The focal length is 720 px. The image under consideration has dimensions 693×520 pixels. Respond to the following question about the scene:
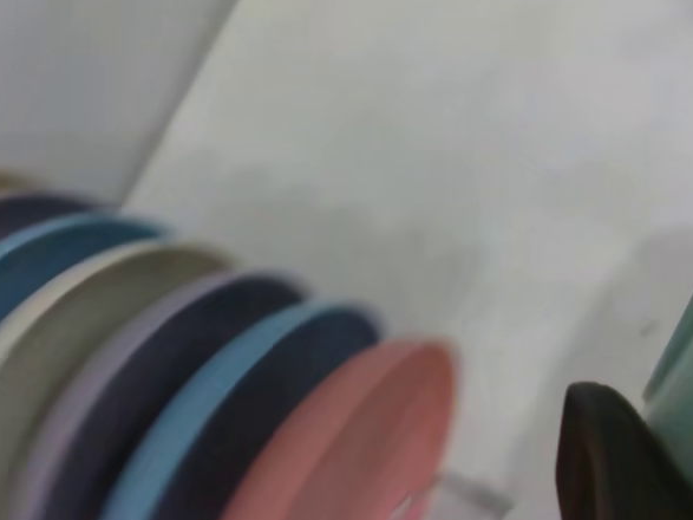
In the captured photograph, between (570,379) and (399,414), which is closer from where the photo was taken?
(399,414)

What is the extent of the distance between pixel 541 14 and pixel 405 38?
0.305ft

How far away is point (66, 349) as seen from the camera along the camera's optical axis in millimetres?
282

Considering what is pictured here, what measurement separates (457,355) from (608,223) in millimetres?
121

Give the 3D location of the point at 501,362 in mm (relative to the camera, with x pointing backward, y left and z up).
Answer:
(-421, -90, -60)

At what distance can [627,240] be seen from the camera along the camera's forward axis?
16.98 inches

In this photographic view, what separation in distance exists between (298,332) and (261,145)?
0.820ft

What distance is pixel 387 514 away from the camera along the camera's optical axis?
32.3 cm

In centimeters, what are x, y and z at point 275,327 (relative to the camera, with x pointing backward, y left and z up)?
(-28.1, 2.8, -2.6)

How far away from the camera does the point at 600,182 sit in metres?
0.447

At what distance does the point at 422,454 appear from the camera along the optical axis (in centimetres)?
33.8

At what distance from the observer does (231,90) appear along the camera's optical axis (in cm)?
53.0

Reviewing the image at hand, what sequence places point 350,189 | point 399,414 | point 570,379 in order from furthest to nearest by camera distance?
point 350,189, point 570,379, point 399,414

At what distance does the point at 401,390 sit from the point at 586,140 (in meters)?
0.253

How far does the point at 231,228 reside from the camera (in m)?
0.490

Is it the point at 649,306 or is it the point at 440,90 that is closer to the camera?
the point at 649,306

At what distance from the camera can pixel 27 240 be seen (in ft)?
0.986
